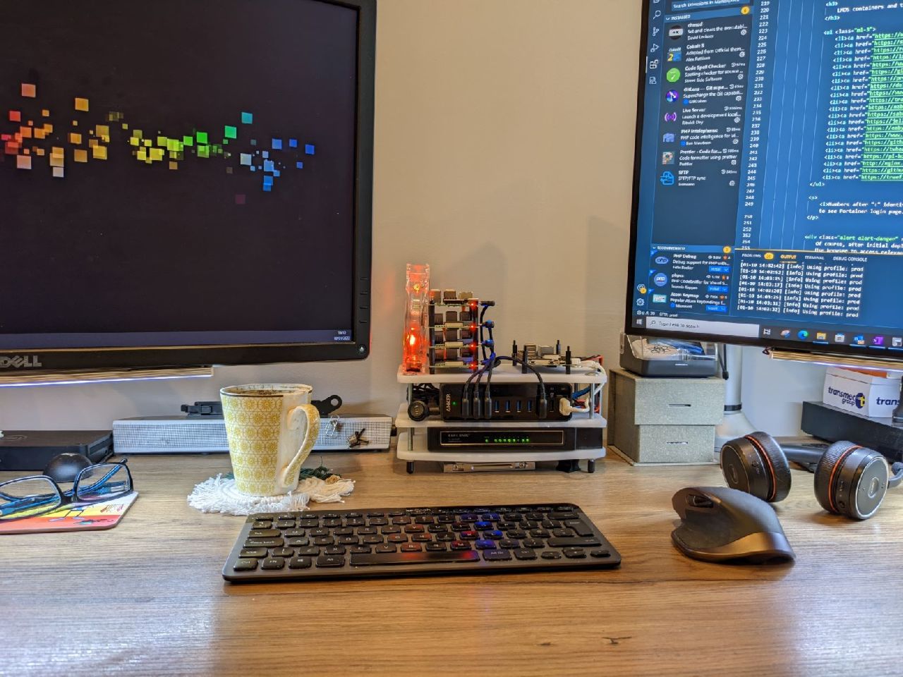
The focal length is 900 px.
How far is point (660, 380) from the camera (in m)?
0.94
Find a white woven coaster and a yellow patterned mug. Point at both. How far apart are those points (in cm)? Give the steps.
White woven coaster: at (247, 505), depth ≈ 78.2 cm
Yellow patterned mug: at (269, 434), depth ≈ 79.4 cm
Gap across the image ≈ 6.2 cm
Depth gap = 79.4 - 78.2 = 1.2 cm
Total distance = √(gap across the image² + depth gap²) = √(6.2² + 1.2²) = 6.3 cm
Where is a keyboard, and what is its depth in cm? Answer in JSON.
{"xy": [415, 541], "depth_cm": 69.1}
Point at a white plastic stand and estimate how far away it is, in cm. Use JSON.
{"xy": [500, 374], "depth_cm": 91.5}
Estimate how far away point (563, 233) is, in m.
1.09
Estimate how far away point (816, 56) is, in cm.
86.3
